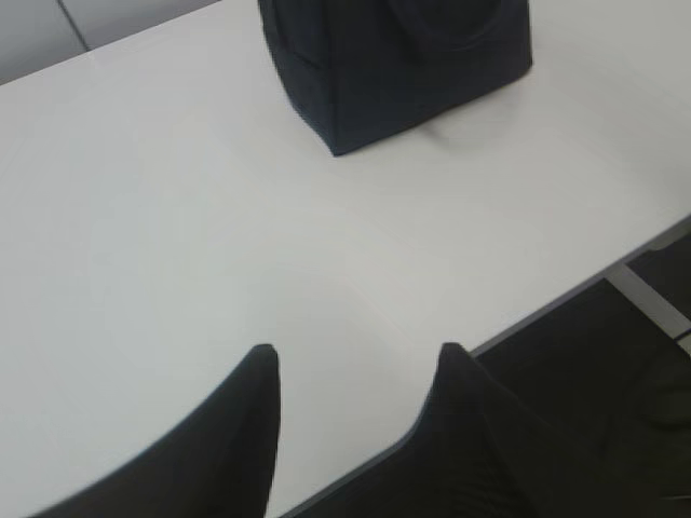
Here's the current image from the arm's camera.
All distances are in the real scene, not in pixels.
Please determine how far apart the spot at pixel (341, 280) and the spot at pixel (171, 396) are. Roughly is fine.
6 inches.
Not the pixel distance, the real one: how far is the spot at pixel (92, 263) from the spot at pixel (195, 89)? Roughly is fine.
9 inches.
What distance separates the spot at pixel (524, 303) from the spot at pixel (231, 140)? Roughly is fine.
13 inches.
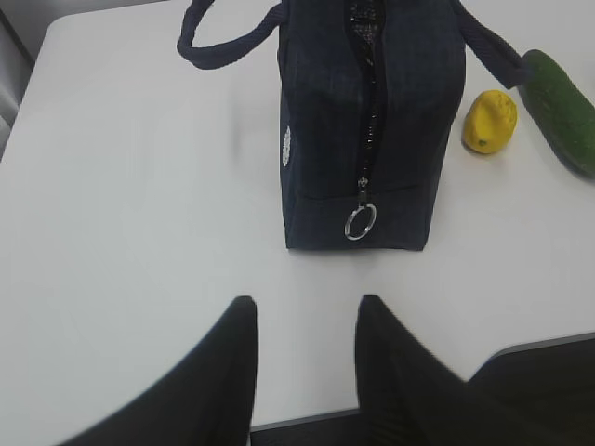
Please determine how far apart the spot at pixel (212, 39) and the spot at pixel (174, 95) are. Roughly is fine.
5 inches.
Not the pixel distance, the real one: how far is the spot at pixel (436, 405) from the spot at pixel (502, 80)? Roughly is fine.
12 inches.
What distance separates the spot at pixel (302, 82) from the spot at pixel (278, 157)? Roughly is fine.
8 inches.
